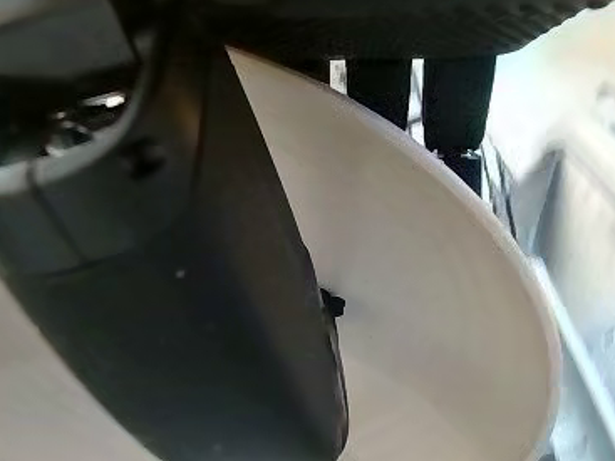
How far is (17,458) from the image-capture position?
0.163 m

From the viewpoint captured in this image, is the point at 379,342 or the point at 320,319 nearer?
the point at 320,319

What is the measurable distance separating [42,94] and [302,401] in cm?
5.4

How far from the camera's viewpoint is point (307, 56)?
0.075 metres

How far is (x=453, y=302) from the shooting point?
113 mm

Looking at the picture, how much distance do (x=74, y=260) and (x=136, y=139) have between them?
1.5cm

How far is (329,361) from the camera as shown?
8.4 centimetres

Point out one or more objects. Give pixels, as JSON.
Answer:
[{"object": "plate", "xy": [433, 376]}]

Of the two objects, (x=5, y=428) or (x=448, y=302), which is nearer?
(x=448, y=302)

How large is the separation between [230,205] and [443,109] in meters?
0.076

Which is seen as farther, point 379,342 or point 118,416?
point 379,342

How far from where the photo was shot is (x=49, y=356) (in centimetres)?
15.7

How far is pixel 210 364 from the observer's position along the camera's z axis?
0.214 ft

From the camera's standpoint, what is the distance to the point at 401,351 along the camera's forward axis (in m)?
0.133

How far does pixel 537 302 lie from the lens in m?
0.101

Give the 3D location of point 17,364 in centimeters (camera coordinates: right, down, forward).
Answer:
(-8.6, 4.0, 15.5)

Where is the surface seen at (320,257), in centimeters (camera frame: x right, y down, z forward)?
(0.3, 0.6, 11.8)

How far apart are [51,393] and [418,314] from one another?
0.118 metres
